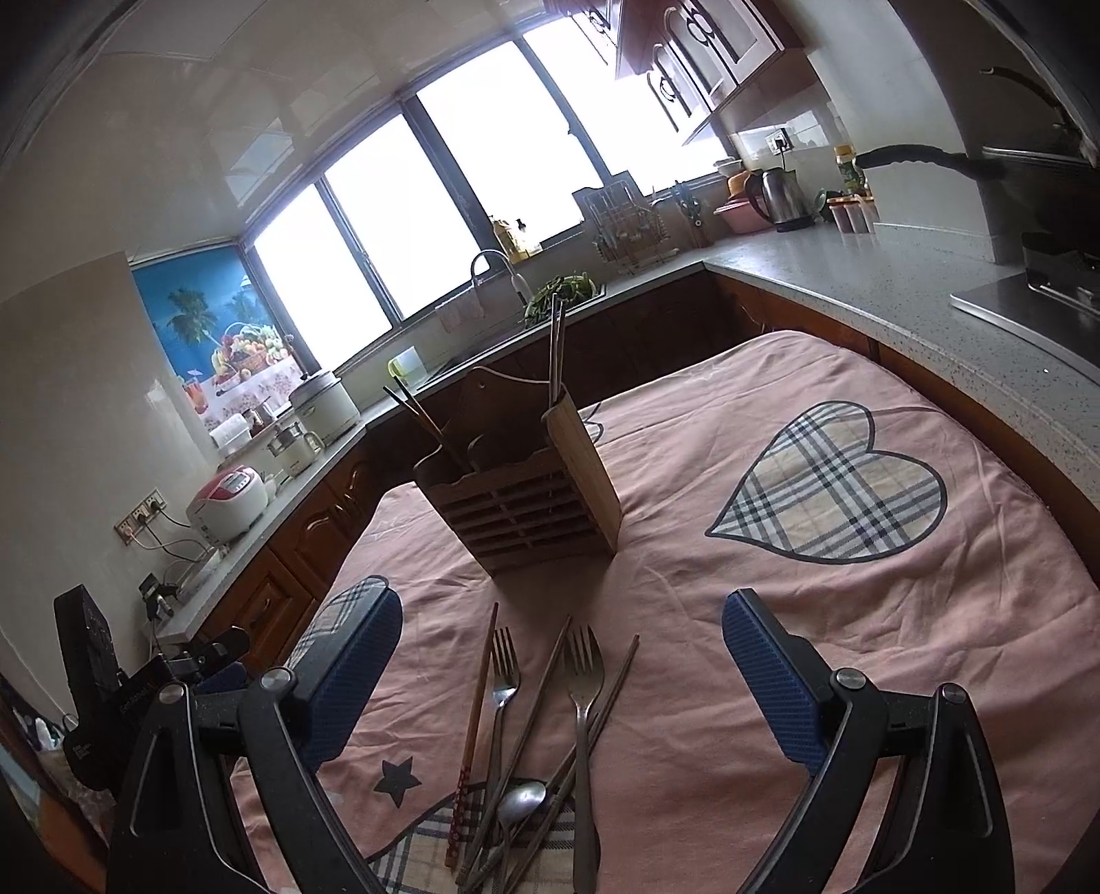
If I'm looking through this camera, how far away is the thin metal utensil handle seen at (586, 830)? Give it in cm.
approx. 17.0 centimetres
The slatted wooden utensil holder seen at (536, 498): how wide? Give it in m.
approx. 0.157 metres
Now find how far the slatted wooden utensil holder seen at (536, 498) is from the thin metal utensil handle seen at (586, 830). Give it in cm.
approx. 25.5 centimetres
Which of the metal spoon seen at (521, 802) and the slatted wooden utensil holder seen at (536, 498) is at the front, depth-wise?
the metal spoon
